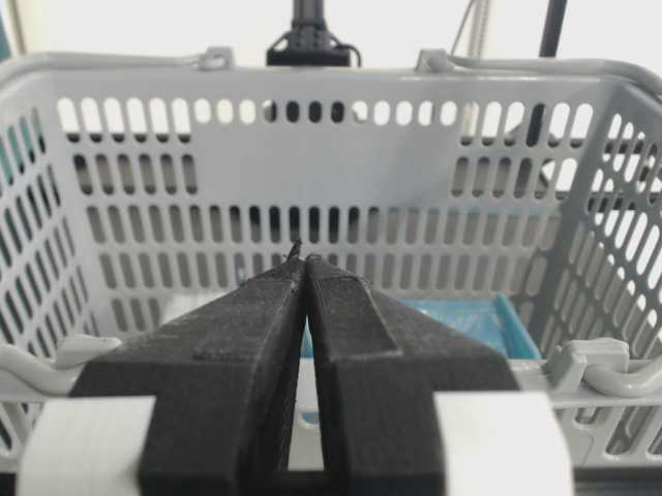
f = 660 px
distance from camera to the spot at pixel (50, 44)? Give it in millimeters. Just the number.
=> 1001
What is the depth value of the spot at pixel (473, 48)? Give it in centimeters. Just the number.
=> 99.9
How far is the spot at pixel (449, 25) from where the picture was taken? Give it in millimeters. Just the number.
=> 977
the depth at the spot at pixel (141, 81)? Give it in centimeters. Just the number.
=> 36.5
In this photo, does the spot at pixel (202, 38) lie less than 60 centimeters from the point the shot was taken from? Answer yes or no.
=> no
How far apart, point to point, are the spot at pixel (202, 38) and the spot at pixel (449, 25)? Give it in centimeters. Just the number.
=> 37.1
